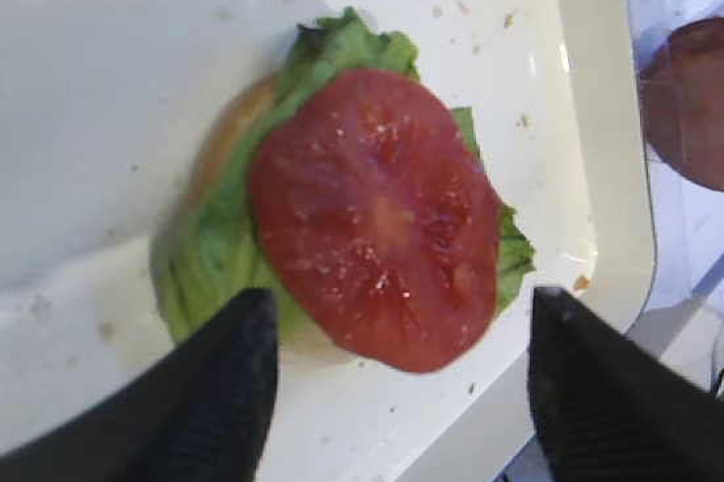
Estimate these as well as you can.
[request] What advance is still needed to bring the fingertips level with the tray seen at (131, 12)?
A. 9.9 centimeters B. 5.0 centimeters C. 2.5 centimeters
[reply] B
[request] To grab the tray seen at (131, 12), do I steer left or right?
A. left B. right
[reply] A
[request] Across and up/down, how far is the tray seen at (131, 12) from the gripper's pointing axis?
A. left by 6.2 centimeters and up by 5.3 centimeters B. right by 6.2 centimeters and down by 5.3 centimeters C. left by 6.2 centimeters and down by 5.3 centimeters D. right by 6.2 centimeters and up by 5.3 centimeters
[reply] A
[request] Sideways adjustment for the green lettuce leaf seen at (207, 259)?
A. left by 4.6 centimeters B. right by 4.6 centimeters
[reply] A
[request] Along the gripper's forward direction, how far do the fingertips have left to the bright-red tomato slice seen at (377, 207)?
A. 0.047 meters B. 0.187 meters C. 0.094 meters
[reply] A
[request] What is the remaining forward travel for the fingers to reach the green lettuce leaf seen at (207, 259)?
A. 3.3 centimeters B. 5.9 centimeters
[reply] A
